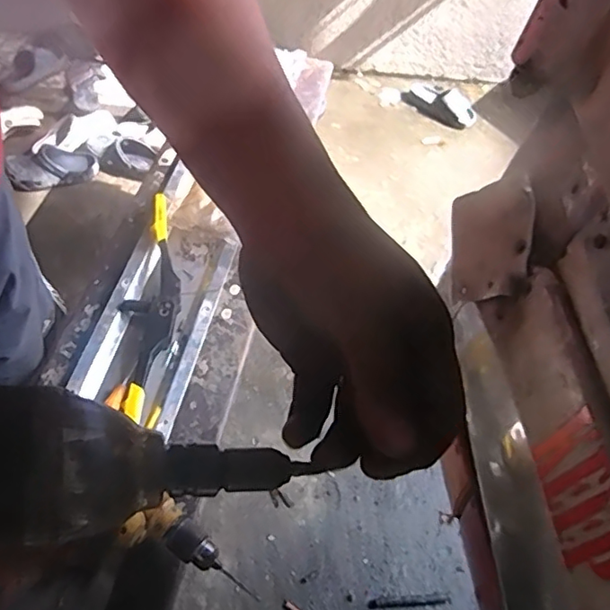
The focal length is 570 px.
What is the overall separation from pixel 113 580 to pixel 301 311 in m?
0.512

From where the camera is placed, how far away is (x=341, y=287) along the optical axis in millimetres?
264

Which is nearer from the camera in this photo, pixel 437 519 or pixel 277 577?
pixel 277 577

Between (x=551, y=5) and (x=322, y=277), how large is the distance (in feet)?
0.679

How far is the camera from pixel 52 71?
5.805 ft

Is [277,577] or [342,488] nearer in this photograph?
[277,577]

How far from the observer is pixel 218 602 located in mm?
1072

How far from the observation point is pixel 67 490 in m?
0.189

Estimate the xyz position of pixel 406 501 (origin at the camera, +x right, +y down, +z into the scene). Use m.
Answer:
(0.223, 0.441, 1.273)

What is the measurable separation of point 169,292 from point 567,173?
1.969ft

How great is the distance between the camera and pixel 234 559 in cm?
112.1

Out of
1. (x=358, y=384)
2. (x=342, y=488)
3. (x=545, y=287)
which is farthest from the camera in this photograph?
(x=342, y=488)

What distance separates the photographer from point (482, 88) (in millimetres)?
2291

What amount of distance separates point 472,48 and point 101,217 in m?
1.449

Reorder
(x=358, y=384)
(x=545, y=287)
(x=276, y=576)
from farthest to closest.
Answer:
1. (x=276, y=576)
2. (x=545, y=287)
3. (x=358, y=384)

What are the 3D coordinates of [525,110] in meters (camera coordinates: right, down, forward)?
(0.767, -0.682, 2.148)

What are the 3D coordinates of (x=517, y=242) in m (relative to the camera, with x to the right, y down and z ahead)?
(0.142, -0.041, 0.405)

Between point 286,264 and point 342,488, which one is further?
point 342,488

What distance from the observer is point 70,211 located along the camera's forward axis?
157.2cm

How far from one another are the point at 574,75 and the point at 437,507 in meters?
1.111

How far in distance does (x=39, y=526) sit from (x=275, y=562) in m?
1.054

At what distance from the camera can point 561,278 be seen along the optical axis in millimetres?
367

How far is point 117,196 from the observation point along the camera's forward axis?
164.3cm
